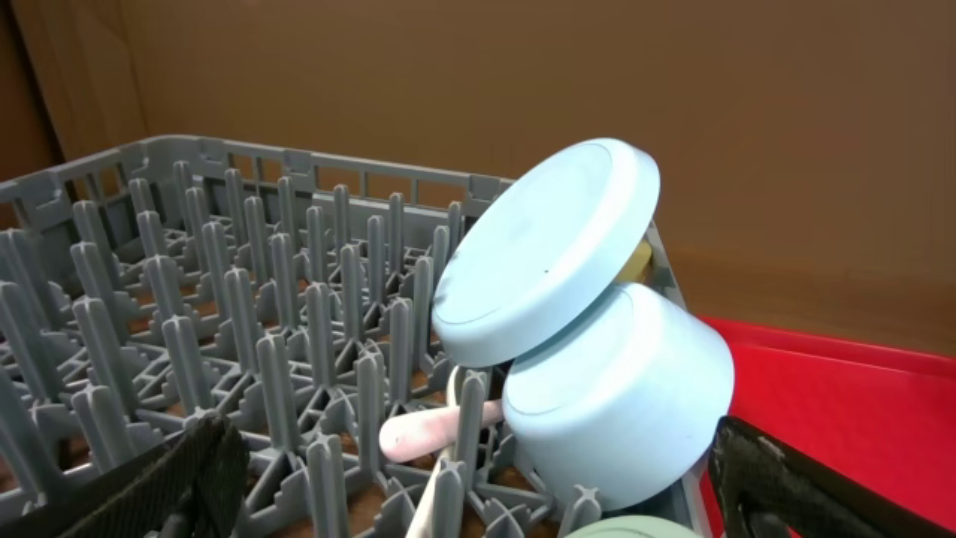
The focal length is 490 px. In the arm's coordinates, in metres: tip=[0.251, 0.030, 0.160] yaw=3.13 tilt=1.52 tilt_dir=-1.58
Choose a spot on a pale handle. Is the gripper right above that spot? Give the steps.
Pale handle: at (433, 434)
Spot straight below the gripper: below the picture
Offset right in the picture ≈ -0.010 m
Offset up in the picture ≈ 0.102 m
Picture right, in the arm's axes = (cos(yaw), sin(yaw)) = (cos(3.13), sin(3.13)) = (-1.000, 0.012)
Picture up, in the arm's axes = (-sin(yaw), cos(yaw)) = (-0.012, -1.000)
Move = offset right · picture right + offset up · picture up = -0.010 · (-1.000, 0.012) + 0.102 · (-0.012, -1.000) = (0.009, -0.102) m
Target = tip + move = (0.251, 0.030) + (0.009, -0.102) = (0.260, -0.072) m
Length of the move = √(0.009² + (-0.102)²) = 0.102 m
Lined up (within 0.02 m)? 0.102 ≥ 0.02, so no
